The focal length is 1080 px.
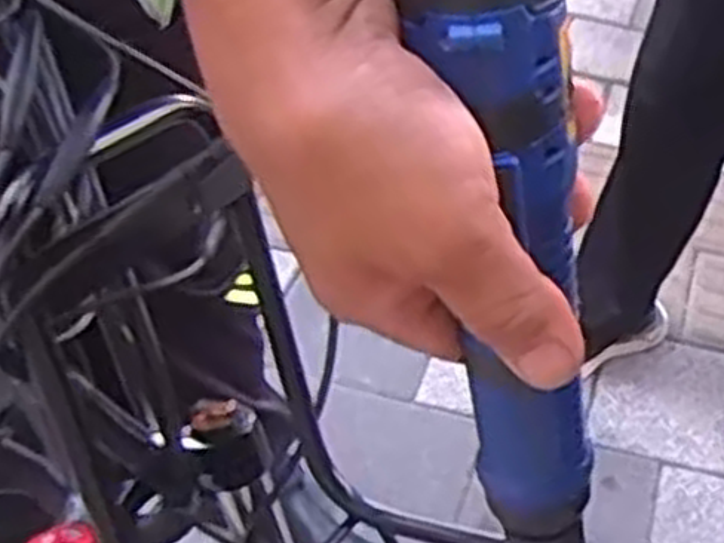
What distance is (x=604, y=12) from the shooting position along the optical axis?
2502 millimetres

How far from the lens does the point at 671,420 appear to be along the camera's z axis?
152.0 cm

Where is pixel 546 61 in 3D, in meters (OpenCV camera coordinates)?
(0.053, -0.061, 0.309)

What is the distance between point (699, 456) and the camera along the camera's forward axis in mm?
1464

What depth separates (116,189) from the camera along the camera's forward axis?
0.443 meters

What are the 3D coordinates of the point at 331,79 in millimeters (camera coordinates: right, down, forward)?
(-7, -49, 283)

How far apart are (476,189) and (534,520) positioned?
154mm

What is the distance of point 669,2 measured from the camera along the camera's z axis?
1.169 meters

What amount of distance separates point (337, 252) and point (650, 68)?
38.31 inches

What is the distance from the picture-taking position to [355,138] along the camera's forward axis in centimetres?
28.3

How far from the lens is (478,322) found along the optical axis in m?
0.312

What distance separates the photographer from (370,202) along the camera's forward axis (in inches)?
11.34

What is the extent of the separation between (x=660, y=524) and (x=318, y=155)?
4.020 feet

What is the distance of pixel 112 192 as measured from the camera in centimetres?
44.2

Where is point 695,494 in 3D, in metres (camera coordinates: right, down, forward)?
(0.448, 0.304, 1.411)
